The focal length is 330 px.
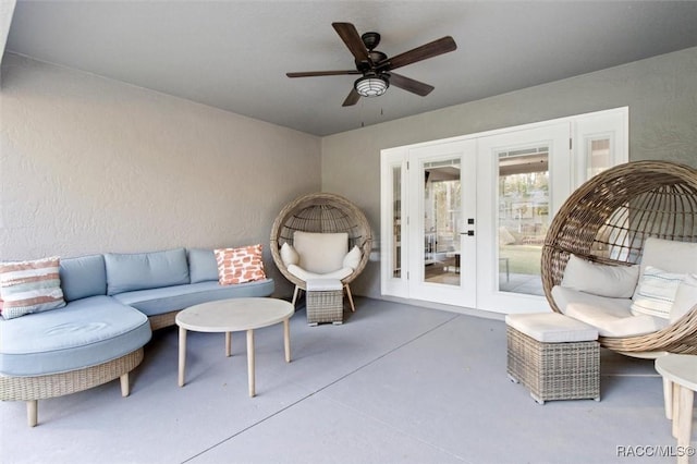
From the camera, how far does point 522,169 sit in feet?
11.9

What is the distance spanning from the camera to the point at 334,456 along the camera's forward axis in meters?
1.56

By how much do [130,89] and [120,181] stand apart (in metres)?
0.93

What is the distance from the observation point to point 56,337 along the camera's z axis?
1891 millimetres

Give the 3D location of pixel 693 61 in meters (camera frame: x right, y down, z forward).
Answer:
(2.82, -1.39, 2.70)

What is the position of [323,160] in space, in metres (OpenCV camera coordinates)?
(-0.40, -1.17, 5.42)

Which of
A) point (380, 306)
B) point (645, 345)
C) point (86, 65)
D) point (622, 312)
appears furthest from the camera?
point (380, 306)

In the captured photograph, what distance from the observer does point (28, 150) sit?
2.76m

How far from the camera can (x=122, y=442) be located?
1661 millimetres

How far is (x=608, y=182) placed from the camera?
2787mm

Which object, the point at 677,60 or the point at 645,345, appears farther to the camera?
the point at 677,60

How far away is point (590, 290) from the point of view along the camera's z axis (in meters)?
2.78

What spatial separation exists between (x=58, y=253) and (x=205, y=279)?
1.25 m

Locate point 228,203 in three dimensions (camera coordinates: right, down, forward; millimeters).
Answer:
(-1521, -365, 4172)

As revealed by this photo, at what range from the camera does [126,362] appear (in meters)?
2.12

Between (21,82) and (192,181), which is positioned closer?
(21,82)

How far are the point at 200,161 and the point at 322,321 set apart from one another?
2.35m

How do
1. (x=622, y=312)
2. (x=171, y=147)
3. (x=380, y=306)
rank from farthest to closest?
(x=380, y=306) → (x=171, y=147) → (x=622, y=312)

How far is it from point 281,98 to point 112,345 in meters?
2.84

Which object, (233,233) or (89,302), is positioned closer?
(89,302)

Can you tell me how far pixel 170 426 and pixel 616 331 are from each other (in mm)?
2734

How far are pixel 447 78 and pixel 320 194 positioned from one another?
79.7 inches

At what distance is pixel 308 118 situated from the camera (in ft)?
14.4
